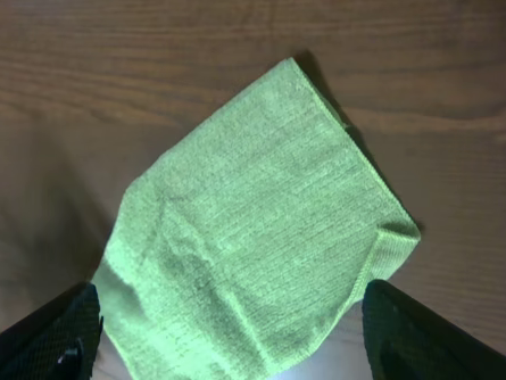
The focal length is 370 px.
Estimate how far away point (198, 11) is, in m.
0.33
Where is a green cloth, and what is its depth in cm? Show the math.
Pixel: (264, 222)
Edges: (163, 154), (315, 349)
Apparent size = sqrt((315 - 163)**2 + (349 - 154)**2) = 247 px
Physical size ~ 21.1 cm
Depth = focal length * physical size / apparent size = 370 * 21.1 / 247 = 31.6 cm
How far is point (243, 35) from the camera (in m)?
0.32
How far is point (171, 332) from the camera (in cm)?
34.2
